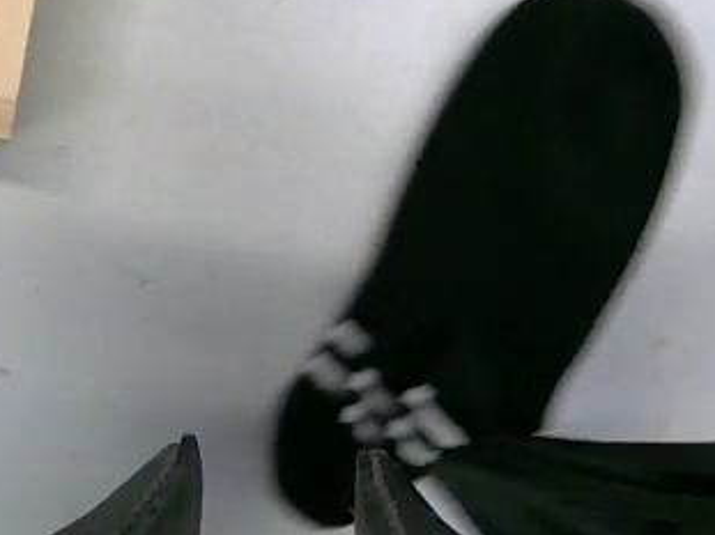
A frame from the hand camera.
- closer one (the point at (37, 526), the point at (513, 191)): The point at (37, 526).
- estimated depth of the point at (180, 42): 0.199 m.
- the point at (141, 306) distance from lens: 0.200 m.
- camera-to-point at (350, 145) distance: 0.221 m.
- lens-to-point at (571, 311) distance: 0.253 m.
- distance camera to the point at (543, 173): 0.239 m.
